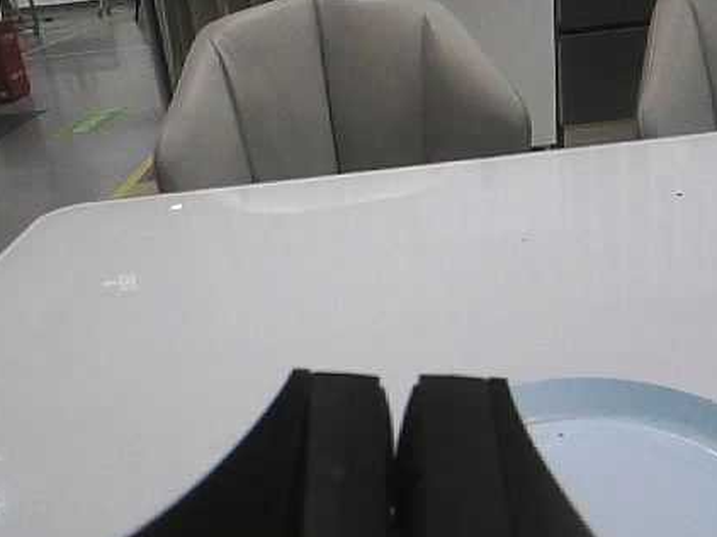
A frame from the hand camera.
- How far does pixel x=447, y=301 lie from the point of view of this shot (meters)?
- Close to 0.592 m.
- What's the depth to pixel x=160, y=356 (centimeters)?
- Maybe 57.1 cm.
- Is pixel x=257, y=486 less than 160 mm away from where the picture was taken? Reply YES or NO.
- YES
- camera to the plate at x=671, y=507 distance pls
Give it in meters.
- Its depth is about 0.373 m.
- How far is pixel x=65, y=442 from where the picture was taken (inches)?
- Its depth is about 19.2 in.
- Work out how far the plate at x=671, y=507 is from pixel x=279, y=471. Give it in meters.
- Roughly 0.331 m in a straight line.
